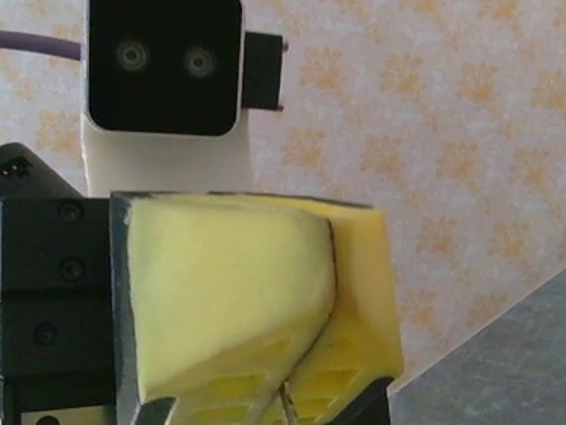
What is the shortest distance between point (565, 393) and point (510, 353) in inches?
3.81

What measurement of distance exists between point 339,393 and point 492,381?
0.525 meters

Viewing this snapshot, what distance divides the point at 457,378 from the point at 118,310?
0.567m

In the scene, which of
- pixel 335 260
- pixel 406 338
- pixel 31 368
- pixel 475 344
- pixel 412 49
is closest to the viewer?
pixel 335 260

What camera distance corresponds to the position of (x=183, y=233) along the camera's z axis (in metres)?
0.093

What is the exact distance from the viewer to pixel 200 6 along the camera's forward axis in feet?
0.541

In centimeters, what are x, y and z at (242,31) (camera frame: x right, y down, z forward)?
(-1.1, -5.1, 17.0)

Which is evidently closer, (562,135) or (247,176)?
(247,176)

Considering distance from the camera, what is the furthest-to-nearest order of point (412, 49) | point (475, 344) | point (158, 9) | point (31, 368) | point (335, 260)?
point (412, 49)
point (475, 344)
point (158, 9)
point (31, 368)
point (335, 260)

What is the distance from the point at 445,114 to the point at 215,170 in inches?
23.24

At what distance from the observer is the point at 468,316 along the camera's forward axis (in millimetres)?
751

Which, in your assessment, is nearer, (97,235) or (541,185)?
(97,235)

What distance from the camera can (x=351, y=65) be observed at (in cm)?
69.6

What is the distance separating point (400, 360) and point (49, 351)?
90 mm

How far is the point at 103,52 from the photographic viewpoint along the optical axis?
0.159 meters

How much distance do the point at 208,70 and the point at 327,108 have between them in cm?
54.3

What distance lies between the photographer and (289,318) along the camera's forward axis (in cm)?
8.3

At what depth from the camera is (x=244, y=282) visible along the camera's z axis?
87mm

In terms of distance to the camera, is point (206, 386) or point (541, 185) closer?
point (206, 386)

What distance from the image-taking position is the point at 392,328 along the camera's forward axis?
0.312 feet

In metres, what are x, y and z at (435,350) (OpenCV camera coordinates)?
(0.196, 0.178, 0.753)

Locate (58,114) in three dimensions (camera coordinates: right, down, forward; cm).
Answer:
(-25.5, -11.1, 67.6)

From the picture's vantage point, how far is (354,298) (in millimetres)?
85
